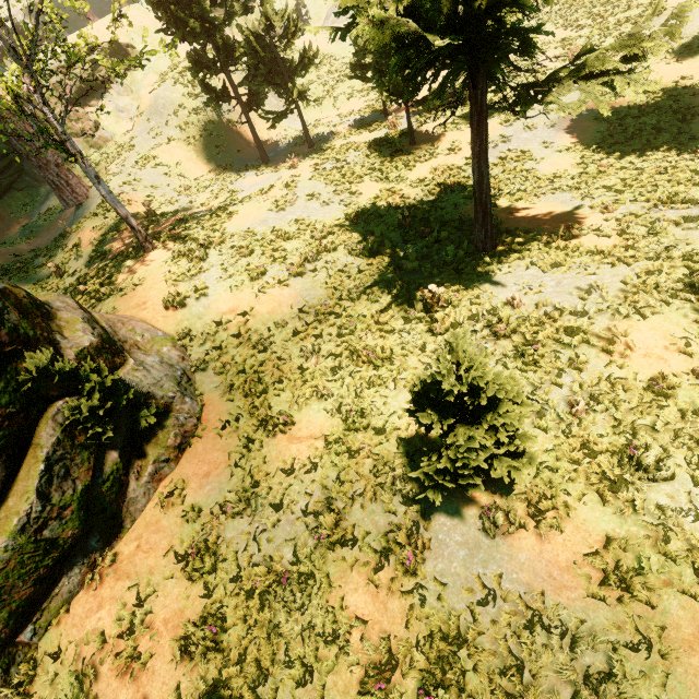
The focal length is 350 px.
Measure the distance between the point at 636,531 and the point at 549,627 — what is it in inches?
76.5

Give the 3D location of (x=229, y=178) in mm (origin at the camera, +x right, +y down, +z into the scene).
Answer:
(-7421, -10607, 21688)

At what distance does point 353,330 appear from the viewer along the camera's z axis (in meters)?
10.1

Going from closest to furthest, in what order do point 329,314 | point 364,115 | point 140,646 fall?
point 140,646 < point 329,314 < point 364,115

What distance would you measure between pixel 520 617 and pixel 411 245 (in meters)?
10.5

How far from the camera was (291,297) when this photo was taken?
36.7 feet

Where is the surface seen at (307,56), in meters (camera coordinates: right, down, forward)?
(-2.33, -16.26, 19.38)

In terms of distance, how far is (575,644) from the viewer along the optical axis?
4605 millimetres

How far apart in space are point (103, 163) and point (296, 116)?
1658 cm

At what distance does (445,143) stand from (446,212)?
6.08 meters

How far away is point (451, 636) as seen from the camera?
5078 millimetres

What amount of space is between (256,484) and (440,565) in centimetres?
410

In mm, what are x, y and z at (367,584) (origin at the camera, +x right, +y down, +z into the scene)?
(301, 3933, 5840)

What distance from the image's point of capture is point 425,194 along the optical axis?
48.3ft

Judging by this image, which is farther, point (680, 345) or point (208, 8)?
point (208, 8)

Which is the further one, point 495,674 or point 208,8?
point 208,8

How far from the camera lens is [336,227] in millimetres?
13672

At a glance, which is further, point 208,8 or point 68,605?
point 208,8

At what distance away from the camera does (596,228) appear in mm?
10188

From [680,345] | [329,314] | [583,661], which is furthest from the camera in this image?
[329,314]

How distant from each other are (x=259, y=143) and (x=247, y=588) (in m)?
25.0

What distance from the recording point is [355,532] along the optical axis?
21.2 ft

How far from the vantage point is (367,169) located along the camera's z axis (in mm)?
16641
